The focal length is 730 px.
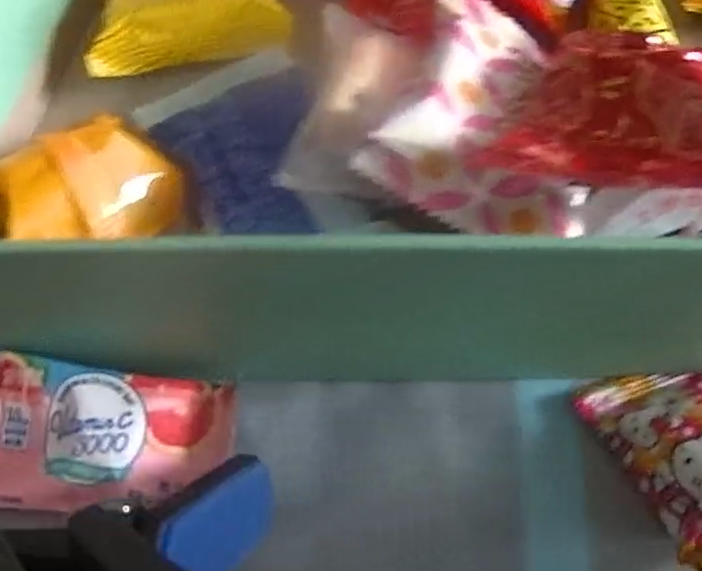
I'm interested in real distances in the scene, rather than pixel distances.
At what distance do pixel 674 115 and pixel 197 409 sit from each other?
0.438 feet

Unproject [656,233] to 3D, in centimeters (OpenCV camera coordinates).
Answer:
(6.7, -1.2, 15.0)

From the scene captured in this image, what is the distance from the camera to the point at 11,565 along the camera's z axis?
79mm

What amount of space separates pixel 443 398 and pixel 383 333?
0.029 meters

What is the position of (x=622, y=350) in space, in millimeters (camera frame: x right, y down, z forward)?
(62, 15, 158)

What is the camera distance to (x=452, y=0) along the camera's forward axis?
0.206 metres

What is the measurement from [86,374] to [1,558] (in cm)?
9.3

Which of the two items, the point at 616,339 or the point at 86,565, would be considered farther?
the point at 616,339

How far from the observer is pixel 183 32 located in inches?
9.20

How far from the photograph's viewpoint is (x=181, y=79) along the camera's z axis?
0.791 feet

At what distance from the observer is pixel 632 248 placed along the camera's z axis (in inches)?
4.89

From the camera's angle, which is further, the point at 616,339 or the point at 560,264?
the point at 616,339

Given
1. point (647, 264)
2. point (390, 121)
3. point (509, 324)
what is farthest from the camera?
point (390, 121)

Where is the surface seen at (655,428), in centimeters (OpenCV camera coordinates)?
(6.9, 3.3, 15.4)

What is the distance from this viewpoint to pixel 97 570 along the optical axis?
8.6 cm

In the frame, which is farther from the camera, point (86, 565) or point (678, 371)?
point (678, 371)

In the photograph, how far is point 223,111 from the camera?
0.211 metres

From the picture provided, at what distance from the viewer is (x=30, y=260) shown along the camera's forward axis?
14.0 cm

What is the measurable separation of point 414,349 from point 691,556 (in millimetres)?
77

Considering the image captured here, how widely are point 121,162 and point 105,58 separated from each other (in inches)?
2.57

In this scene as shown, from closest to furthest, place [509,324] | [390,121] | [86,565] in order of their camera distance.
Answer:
[86,565]
[509,324]
[390,121]

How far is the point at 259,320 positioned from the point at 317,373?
0.028 metres

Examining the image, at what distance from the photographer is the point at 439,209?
0.172 m
